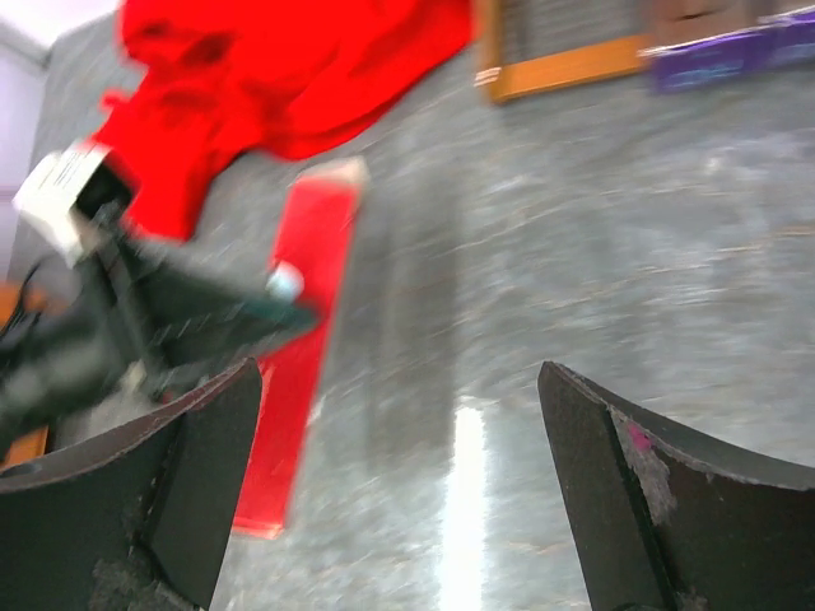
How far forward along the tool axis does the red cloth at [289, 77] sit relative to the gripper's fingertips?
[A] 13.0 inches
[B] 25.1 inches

[A] 13.0 inches

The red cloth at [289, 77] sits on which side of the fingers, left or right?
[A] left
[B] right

[A] left

